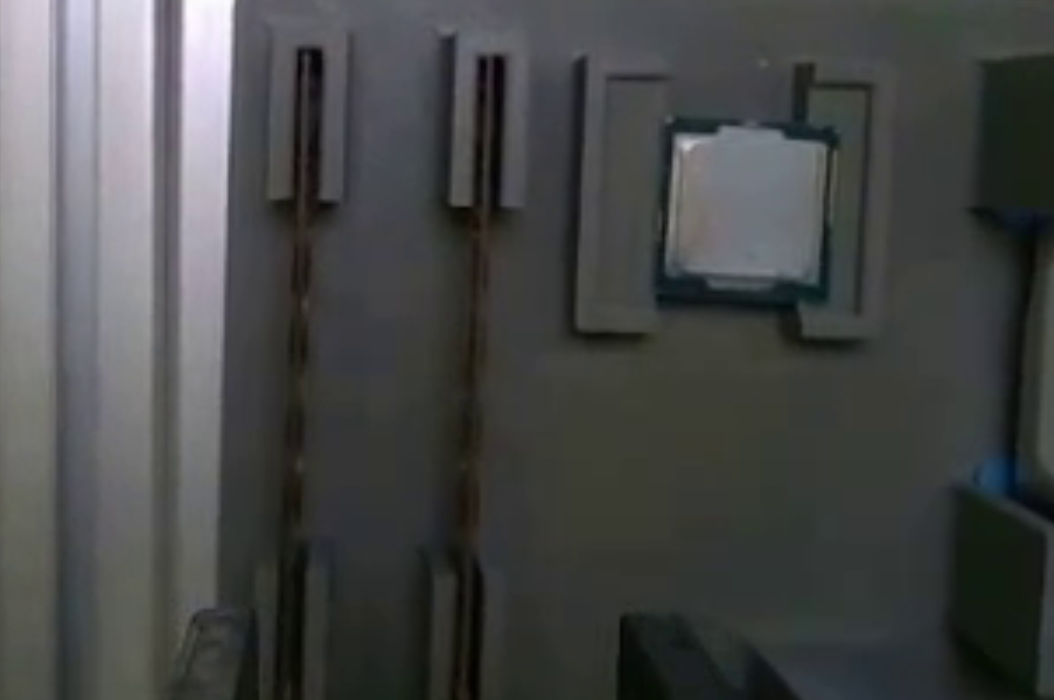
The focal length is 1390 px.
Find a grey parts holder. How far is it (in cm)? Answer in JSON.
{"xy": [726, 467], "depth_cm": 29.7}
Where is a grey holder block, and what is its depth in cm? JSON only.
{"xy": [1006, 582], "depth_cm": 27.8}
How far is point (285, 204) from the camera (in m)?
0.289
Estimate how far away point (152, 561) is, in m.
0.302
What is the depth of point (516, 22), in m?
0.288
